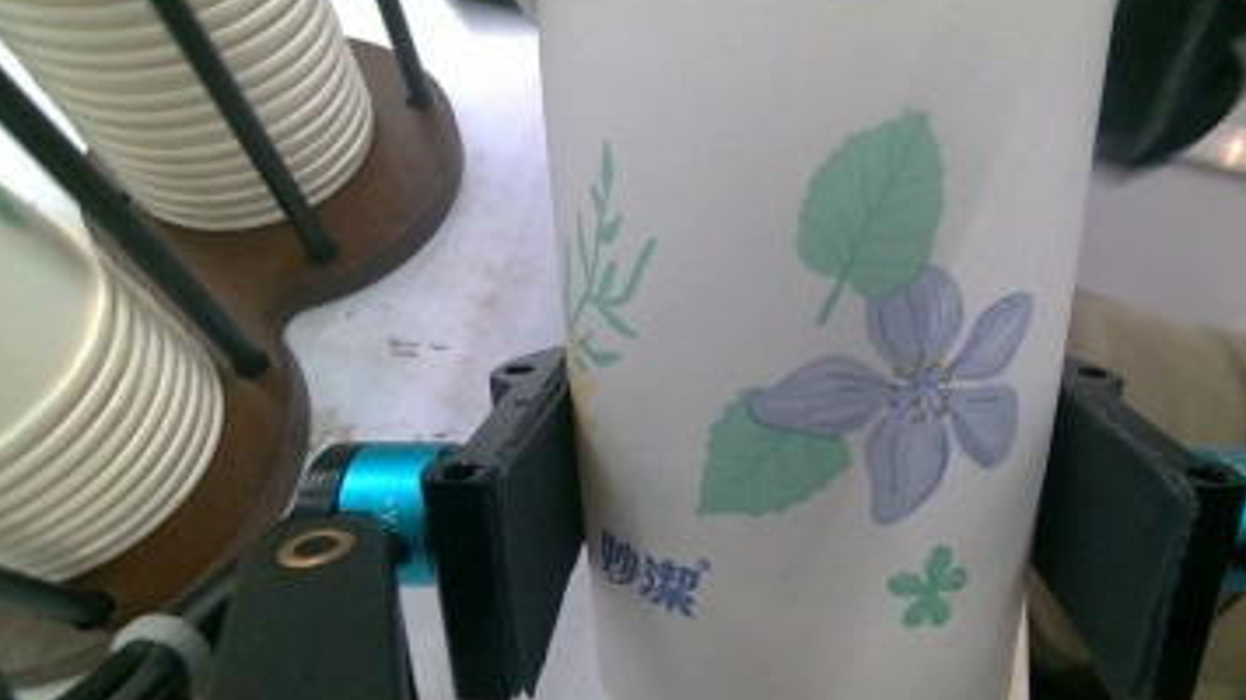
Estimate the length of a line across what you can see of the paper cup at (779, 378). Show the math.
Physical span ≈ 5.4 cm
Opposite edges: (572, 378), (1058, 378)
Apparent span = 1058 − 572 = 486 px
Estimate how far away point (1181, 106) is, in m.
0.086
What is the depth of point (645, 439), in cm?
8.1
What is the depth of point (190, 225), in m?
0.210
